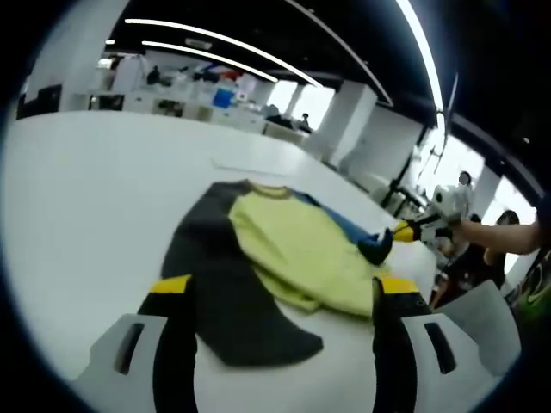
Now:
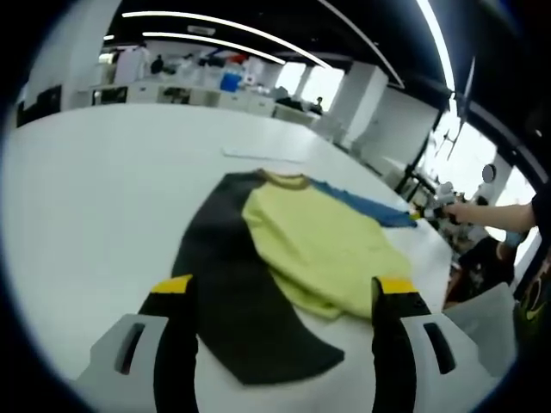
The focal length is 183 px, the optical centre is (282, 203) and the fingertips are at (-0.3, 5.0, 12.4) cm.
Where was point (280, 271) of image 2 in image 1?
[263, 268]
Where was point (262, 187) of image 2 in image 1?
[247, 195]
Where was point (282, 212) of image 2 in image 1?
[265, 218]
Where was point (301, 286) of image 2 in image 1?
[283, 281]
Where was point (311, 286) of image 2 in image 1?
[293, 282]
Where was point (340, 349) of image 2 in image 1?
[319, 337]
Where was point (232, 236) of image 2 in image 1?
[218, 236]
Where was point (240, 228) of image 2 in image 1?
[226, 229]
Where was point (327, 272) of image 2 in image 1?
[307, 270]
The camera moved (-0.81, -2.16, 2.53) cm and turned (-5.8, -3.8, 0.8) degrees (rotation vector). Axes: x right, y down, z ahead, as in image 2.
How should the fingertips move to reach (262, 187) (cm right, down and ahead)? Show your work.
Match in image 1: (247, 195)
Lens distortion: too large to triangulate
Depth by eye ≈ 35.8 cm
Right of the camera = (x - centre x) · depth / focal length = (262 - 282) · 35.8 / 183 = -3.9 cm
Down from the camera = (y - centre y) · depth / focal length = (187 - 203) · 35.8 / 183 = -3.1 cm
From the fingertips = (right, down, depth) - fingertips = (-3.9, -3.1, 35.8) - (-0.3, 5.0, 12.4) = (-3.6, -8.1, 23.4) cm
Would closing now pinch that exact spot? no
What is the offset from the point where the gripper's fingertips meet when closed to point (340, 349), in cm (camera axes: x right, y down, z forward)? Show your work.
Match in image 1: (319, 337)
Lens distortion: too large to triangulate
Depth by eye ≈ 13.8 cm
Right of the camera ≈ 6.0 cm
Down from the camera ≈ 15.3 cm
From the fingertips = (right, down, depth) - fingertips = (6.0, 15.3, 13.8) - (-0.3, 5.0, 12.4) = (6.3, 10.3, 1.4) cm
Would closing now pinch that exact spot? no
